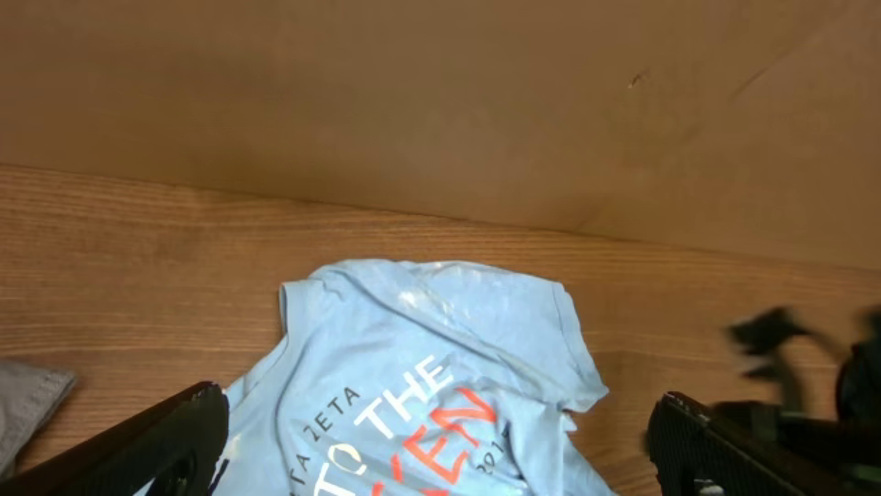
gap fingertips the grey garment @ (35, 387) (millimeters) = 321
the T-shirt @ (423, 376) side relative to gripper (left/right) = left
fingertip approach offset of the T-shirt (millimeters) = 258
